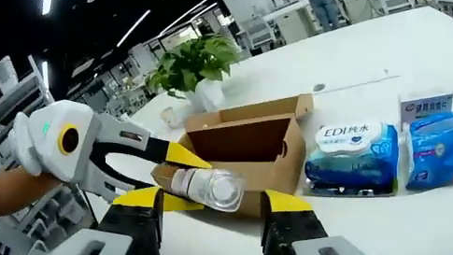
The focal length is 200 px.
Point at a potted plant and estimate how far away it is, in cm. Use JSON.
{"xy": [191, 69], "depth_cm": 73.1}
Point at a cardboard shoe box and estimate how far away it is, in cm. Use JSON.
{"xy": [255, 141], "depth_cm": 39.1}
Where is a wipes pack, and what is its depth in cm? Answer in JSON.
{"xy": [355, 157], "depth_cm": 20.5}
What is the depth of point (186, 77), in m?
0.681
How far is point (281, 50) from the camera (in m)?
1.020
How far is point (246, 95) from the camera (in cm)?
75.6
